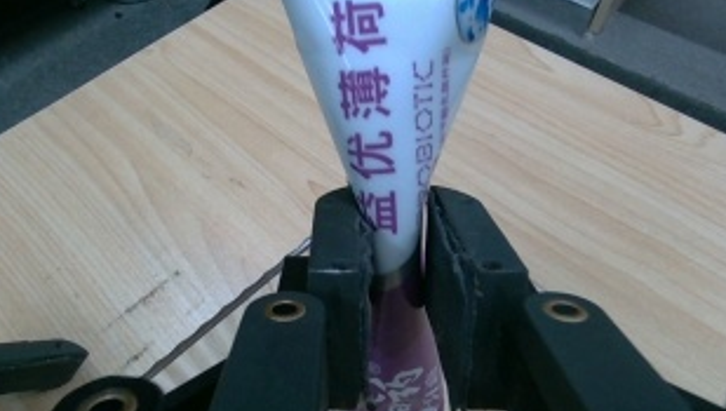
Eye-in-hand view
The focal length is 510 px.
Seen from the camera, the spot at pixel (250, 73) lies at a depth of 0.32 metres.
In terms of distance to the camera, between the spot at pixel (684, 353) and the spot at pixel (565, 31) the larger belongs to the spot at pixel (565, 31).
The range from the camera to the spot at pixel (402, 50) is 0.07 metres.
